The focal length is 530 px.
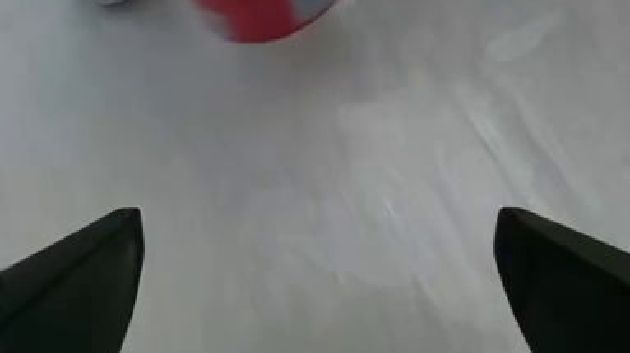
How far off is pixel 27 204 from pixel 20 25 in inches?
4.03

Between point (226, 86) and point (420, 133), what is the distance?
3.67 inches

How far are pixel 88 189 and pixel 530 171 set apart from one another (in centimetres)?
19.8

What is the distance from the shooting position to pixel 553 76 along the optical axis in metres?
0.237

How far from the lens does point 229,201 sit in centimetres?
23.8

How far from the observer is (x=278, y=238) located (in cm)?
23.2

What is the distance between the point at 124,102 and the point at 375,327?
0.517 feet

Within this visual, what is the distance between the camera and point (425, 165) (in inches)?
9.19

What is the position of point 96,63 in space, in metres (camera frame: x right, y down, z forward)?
(-0.113, -0.058, 0.264)

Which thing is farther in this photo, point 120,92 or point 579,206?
point 120,92

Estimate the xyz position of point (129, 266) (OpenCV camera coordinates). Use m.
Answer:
(-0.033, 0.016, 0.094)

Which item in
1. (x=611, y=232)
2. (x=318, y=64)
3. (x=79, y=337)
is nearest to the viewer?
(x=79, y=337)

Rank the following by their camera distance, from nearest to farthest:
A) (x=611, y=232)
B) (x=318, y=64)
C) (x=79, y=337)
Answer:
1. (x=79, y=337)
2. (x=611, y=232)
3. (x=318, y=64)

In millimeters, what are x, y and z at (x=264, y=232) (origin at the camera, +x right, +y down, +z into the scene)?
(-23, 24, 233)

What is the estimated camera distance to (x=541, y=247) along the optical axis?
0.095m

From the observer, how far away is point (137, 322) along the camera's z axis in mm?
230

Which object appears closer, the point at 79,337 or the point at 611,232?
the point at 79,337

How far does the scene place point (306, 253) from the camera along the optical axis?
0.229 m

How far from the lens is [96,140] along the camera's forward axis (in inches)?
9.97

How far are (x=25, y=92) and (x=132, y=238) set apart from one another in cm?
21.4

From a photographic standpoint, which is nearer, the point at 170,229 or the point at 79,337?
the point at 79,337

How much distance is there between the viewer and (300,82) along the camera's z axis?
24.9 cm

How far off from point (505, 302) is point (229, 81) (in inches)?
6.06
